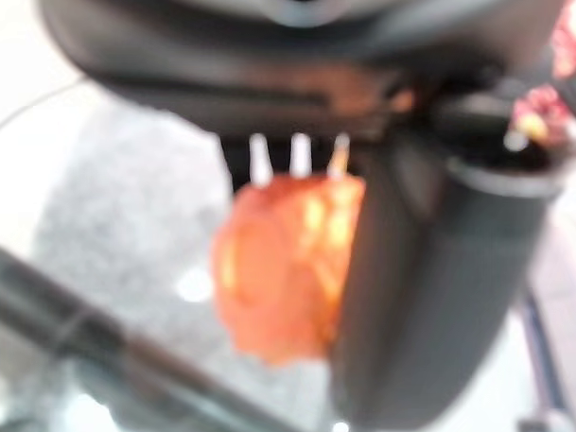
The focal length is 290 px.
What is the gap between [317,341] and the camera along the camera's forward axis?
99mm

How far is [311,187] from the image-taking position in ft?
0.387

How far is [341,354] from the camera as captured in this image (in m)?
0.077

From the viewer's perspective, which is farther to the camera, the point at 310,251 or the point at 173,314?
the point at 173,314

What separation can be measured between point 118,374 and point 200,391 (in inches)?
2.11

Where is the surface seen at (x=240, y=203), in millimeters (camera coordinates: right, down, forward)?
(-22, -6, 132)

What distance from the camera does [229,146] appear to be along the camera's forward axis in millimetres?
118

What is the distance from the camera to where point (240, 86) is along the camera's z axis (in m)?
0.055

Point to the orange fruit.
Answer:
[282,269]

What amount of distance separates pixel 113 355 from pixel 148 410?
0.139 feet

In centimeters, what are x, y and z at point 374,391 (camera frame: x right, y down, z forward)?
(2.2, 4.5, 7.1)

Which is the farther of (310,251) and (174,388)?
(174,388)

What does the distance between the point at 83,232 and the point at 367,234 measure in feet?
1.784

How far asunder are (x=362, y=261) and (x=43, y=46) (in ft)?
2.760

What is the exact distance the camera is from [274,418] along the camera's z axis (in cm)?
21.4

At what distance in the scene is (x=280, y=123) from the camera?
0.075 meters

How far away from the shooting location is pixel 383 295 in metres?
0.061

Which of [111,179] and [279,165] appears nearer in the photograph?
[279,165]
